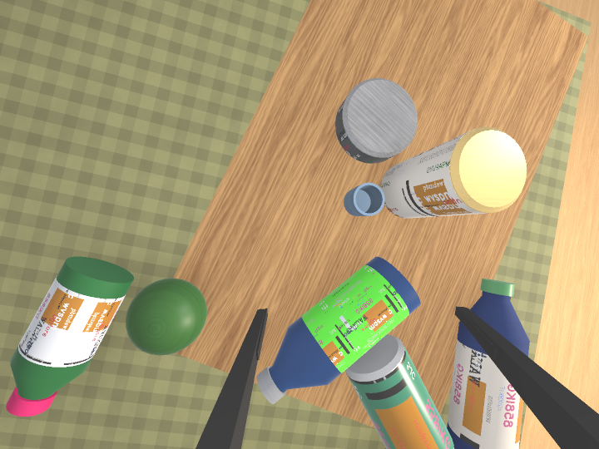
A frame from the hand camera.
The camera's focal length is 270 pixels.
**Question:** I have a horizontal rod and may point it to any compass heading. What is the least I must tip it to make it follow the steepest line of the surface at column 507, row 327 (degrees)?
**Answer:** 32

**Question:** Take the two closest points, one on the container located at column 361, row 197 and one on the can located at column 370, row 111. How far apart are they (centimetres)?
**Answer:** 2.9

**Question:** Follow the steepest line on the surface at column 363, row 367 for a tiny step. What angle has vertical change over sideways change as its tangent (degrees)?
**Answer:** 90

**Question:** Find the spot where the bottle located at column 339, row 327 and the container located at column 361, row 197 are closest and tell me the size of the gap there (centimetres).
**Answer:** 4.4

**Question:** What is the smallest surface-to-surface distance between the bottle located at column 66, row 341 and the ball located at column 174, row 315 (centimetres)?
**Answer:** 1.2

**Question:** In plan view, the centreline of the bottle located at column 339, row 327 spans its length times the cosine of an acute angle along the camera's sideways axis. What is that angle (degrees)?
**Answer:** 36

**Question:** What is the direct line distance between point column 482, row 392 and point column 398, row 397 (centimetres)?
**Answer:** 10.2

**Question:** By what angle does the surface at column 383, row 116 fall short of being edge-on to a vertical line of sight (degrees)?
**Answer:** 90

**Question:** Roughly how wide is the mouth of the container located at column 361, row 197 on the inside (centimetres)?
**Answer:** 2.9

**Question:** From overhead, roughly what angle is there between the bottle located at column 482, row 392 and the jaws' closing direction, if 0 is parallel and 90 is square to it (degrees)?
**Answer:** 81

